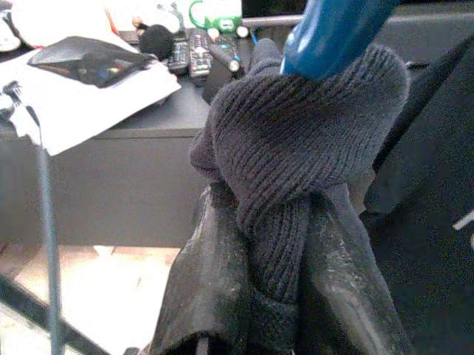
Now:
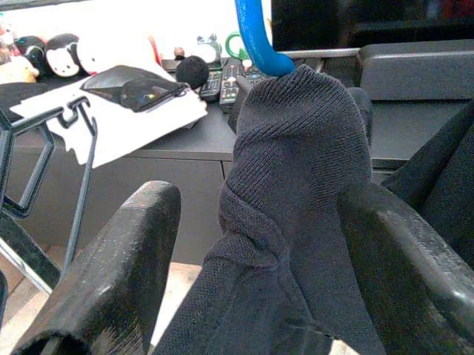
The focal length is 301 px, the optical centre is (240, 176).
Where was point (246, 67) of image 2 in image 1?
[213, 37]
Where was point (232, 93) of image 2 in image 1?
[204, 65]
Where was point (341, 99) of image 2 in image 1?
moved
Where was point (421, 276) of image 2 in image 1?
on the gripper
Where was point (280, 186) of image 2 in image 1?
moved
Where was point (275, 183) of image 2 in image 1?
moved
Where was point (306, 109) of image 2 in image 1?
moved
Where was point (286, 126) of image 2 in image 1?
moved
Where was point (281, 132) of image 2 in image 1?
moved
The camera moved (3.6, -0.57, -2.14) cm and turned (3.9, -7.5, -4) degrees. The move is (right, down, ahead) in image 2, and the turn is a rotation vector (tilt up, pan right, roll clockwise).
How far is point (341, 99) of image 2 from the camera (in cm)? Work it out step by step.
Match in image 1: it moved, so can't triangulate
Estimated depth ≈ 10.0 cm
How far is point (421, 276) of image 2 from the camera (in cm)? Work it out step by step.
Match in image 1: it moves with the camera, so can't triangulate
Estimated depth ≈ 5.9 cm
